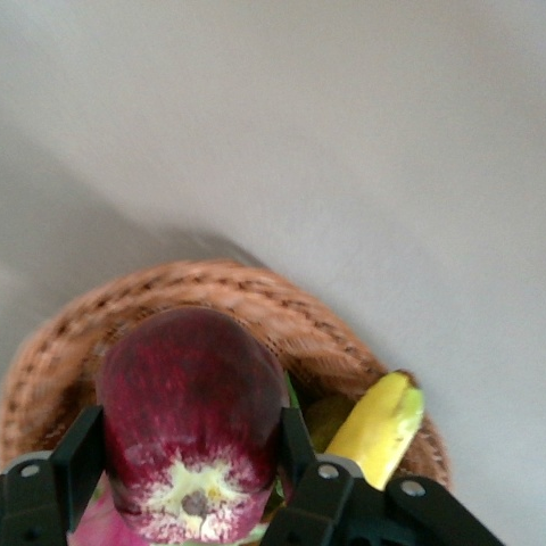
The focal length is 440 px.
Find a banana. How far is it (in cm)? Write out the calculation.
Location: (375, 437)
Endpoints: (355, 405), (410, 443)
Size in the image = √((410 − 355)² + (443 − 405)²) = 67 px
Actual size ≈ 4.1 cm
Depth = focal length × actual size ÷ size in the image = 440 × 4.1 ÷ 67 = 26.9 cm
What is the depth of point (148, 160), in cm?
29.7
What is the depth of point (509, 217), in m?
0.35
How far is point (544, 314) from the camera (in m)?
0.38
